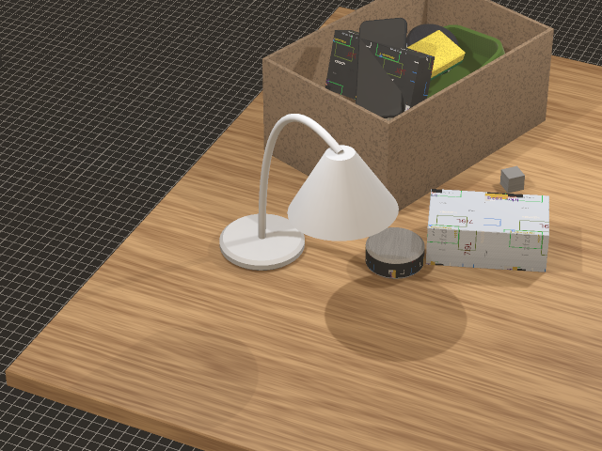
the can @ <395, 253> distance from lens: 8 ft
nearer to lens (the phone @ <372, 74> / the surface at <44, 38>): the phone @ <372, 74>
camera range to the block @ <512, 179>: 9 ft
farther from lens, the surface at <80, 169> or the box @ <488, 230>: the surface at <80, 169>
